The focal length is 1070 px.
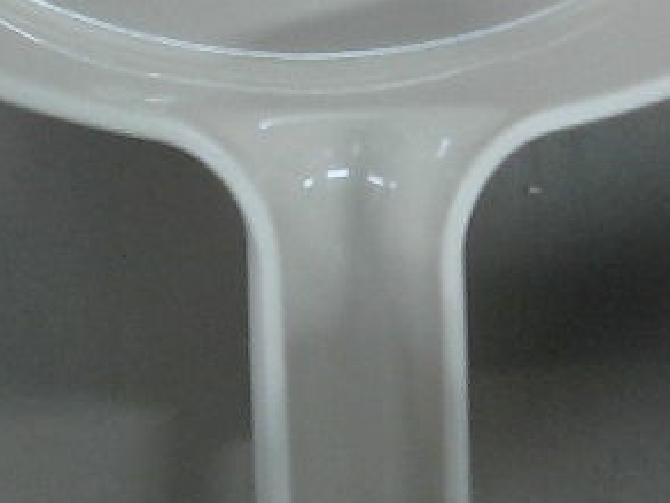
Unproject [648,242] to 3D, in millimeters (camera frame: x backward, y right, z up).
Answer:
(-224, 64, 2)

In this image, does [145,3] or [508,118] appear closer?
[508,118]

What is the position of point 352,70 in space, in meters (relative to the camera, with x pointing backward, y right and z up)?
(-0.201, 0.003, 0.033)

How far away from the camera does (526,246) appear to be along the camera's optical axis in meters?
0.221

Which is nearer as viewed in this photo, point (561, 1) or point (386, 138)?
point (386, 138)

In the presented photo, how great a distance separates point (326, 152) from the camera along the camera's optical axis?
0.160 meters

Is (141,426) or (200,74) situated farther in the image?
(141,426)

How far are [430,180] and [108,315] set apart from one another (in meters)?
0.085

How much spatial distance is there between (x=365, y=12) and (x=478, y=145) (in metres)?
0.059

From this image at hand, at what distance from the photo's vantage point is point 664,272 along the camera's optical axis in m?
0.225

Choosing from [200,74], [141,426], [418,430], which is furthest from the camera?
[141,426]

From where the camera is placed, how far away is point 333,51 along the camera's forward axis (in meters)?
0.207

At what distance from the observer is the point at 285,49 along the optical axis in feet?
0.676

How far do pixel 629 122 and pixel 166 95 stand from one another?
0.324ft

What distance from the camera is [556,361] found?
0.741 feet

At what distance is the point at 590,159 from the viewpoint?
0.721ft

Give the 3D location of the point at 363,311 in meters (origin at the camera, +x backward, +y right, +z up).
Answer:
(-0.159, 0.004, -0.009)

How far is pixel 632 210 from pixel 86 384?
117 mm

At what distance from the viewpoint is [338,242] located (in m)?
0.160

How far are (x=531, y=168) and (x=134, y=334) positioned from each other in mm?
87

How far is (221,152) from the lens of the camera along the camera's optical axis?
156 mm

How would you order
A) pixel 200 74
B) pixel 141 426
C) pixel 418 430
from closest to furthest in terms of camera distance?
pixel 418 430 → pixel 200 74 → pixel 141 426

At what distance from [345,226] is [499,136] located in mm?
26
